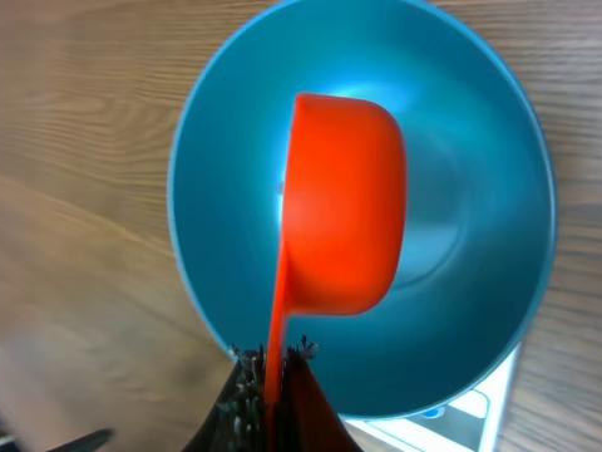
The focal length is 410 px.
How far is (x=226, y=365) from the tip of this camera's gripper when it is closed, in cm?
27.2

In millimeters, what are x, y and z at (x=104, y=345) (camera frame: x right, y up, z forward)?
(-224, -137, 453)

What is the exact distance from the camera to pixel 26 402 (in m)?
0.597

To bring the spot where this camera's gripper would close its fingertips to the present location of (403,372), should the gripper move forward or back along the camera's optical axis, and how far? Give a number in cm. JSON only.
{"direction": "forward", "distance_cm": 8.0}

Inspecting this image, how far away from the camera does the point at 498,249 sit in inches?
7.21

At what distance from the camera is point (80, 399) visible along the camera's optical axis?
0.500 meters

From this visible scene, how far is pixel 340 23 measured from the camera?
0.528ft

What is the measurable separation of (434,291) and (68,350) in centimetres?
48.4

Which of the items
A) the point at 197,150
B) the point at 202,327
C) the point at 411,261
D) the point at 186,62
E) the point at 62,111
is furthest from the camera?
the point at 62,111

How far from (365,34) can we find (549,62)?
98 millimetres

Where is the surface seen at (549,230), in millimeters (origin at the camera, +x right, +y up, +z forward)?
(70, -1, 117)

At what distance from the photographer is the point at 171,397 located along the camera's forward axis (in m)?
0.395

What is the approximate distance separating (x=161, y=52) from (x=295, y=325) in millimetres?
268

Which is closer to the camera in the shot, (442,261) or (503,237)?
(503,237)

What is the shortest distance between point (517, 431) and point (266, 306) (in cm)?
15.3

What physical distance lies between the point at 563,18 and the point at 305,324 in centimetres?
19.5

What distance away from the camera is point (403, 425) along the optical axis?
245 millimetres

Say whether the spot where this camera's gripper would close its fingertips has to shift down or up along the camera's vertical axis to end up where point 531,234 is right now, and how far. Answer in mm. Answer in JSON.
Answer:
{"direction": "up", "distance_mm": 32}

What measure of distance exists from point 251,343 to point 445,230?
11.5 centimetres

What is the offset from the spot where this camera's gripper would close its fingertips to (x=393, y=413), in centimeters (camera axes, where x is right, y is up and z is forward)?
(3.9, -3.5, 5.8)

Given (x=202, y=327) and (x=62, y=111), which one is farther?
(x=62, y=111)

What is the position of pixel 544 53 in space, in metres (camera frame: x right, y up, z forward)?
(0.117, 0.083, 0.200)

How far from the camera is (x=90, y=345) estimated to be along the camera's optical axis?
471 millimetres

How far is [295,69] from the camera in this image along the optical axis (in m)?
0.196

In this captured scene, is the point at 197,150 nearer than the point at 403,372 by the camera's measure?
No

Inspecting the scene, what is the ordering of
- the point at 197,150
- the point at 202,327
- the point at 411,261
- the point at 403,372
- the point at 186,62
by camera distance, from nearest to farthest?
the point at 403,372 < the point at 197,150 < the point at 411,261 < the point at 186,62 < the point at 202,327

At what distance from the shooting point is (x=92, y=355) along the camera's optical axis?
1.547 ft
